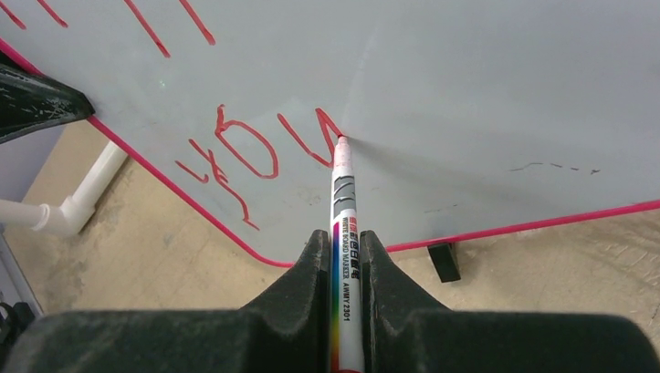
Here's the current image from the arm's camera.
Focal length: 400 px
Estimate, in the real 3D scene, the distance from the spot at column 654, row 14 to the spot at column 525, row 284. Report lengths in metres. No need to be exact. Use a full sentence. Going straight from the spot at column 654, row 14 to the spot at column 525, row 284 covers 0.16 m.
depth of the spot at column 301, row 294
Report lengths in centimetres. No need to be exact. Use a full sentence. From where the picture was taken, the spot at column 301, row 294 is about 10 cm away.
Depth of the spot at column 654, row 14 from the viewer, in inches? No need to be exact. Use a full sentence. Along the camera's viewing axis, the spot at column 654, row 14 is 5 in out.
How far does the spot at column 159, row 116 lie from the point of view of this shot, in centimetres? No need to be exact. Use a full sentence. Measured from the camera, the spot at column 159, row 116 is 21 cm away.
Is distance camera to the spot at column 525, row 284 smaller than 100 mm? no
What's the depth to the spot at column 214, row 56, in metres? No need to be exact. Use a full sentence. The camera is separated from the spot at column 214, row 56 by 0.18 m.
